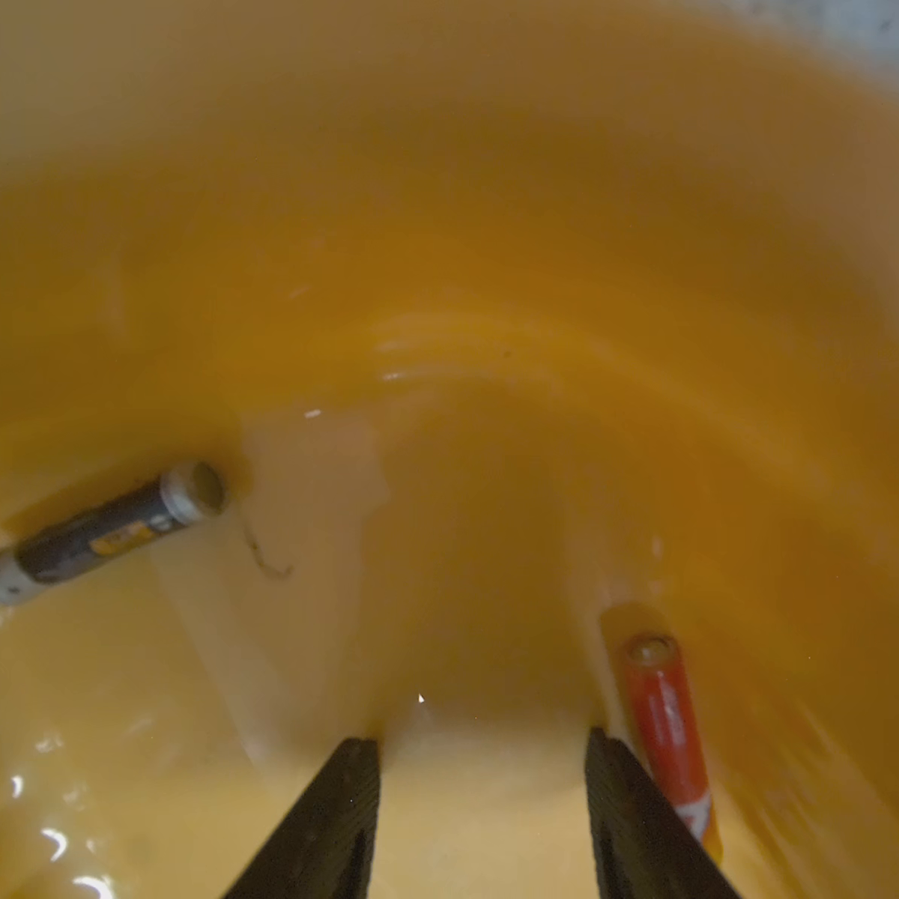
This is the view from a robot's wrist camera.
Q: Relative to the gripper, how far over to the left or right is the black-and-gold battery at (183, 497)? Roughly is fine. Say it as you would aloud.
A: Left by forty-four millimetres.
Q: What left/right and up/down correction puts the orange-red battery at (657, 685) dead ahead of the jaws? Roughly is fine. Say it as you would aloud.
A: Right by twenty-seven millimetres and up by twenty-one millimetres.
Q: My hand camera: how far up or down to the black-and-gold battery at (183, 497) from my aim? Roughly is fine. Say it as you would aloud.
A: Up by fifty-one millimetres.
